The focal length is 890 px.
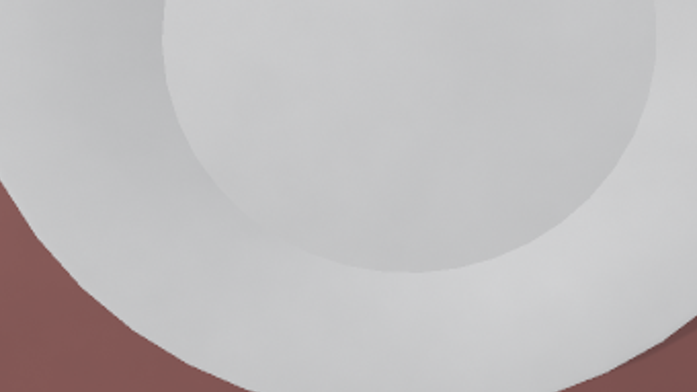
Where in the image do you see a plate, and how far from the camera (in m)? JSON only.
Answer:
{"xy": [406, 103], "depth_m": 0.280}

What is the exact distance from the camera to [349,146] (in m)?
0.288

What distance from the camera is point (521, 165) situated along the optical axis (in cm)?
28.9

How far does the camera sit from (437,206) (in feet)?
0.976

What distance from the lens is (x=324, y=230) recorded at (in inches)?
11.98

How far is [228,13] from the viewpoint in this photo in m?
0.269

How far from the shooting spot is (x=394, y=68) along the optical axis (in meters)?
0.274

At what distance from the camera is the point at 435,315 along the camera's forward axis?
0.314 meters
